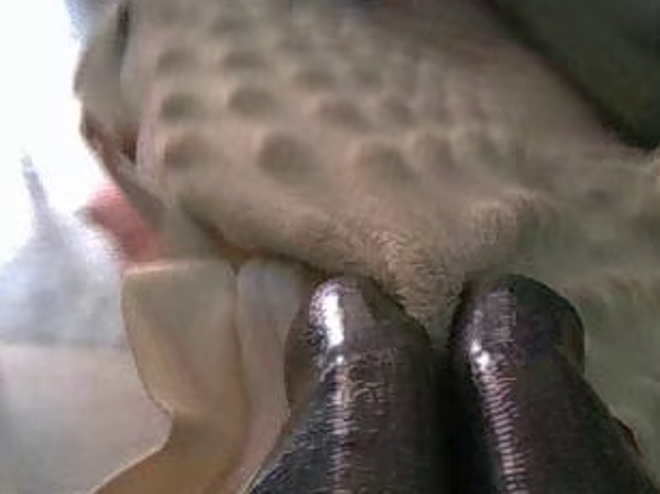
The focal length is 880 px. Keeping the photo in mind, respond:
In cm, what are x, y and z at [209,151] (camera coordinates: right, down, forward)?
(-1.8, -1.4, 13.4)

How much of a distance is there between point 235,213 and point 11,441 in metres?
1.01

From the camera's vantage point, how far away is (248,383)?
112mm

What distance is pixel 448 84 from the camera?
0.534 ft

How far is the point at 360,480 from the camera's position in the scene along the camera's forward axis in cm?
6.1

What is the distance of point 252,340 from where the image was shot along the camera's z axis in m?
0.11

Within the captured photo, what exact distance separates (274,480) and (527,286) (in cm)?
3.5

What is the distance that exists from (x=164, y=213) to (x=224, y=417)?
0.03 m

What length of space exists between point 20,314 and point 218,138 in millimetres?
1142

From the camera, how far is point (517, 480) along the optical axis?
6.2 cm

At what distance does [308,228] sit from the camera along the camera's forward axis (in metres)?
0.11

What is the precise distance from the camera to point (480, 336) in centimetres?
8.0

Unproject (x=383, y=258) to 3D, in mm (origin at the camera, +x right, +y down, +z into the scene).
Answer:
(6, 1, 98)

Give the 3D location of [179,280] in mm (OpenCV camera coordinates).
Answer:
(-21, 5, 123)

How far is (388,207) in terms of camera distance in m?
0.11

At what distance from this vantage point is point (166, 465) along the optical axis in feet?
0.37
